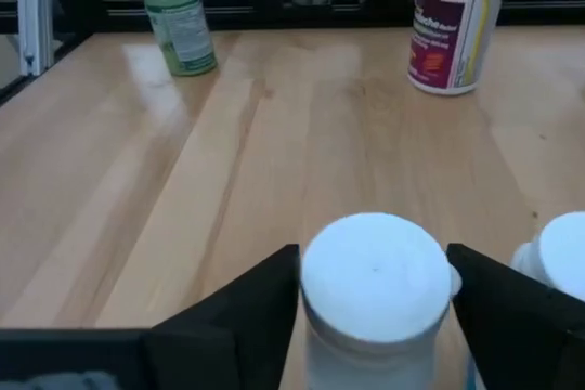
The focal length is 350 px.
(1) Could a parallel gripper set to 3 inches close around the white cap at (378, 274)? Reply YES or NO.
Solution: YES.
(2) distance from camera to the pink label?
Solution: Approx. 10.7 inches.
